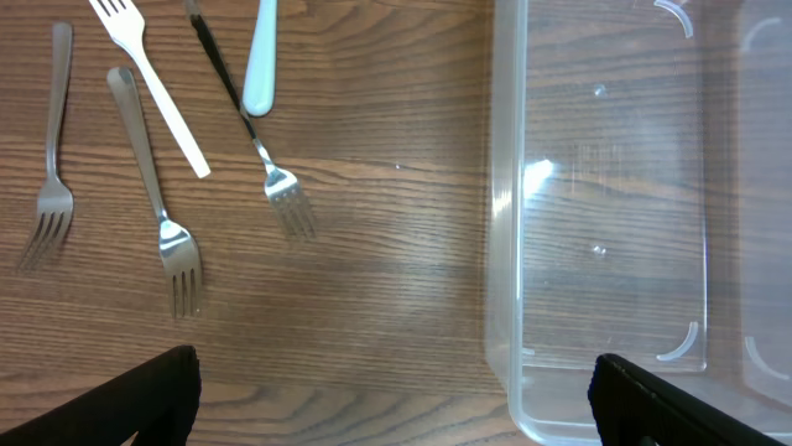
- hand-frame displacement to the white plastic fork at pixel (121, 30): left by 20 centimetres, up by 7 centimetres, forward by 26 centimetres
